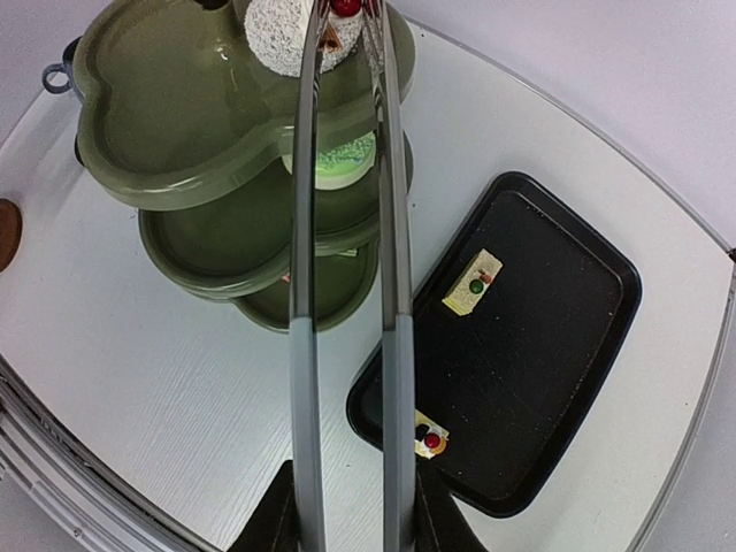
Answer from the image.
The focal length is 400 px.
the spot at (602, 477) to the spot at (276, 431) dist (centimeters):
40
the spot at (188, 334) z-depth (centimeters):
40
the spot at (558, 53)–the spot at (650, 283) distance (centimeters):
33
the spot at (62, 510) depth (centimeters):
33
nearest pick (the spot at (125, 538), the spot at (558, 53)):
spot at (125, 538)
